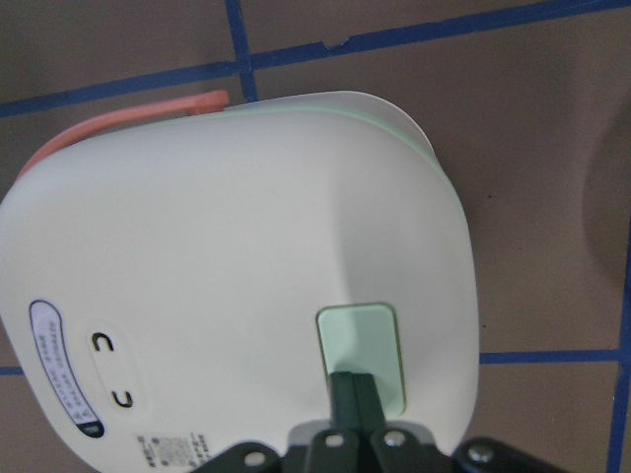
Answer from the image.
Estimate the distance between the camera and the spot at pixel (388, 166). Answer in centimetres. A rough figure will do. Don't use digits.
Fourteen centimetres
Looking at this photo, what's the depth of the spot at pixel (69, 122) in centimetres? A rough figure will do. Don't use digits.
Thirty-four centimetres
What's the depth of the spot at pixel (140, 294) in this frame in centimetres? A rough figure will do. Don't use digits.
Fifteen centimetres
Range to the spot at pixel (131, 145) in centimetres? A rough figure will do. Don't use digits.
Fifteen centimetres
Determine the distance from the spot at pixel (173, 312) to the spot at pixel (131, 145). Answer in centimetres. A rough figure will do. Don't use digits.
Six centimetres
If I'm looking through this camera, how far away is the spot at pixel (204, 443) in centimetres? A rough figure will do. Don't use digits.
Seventeen centimetres
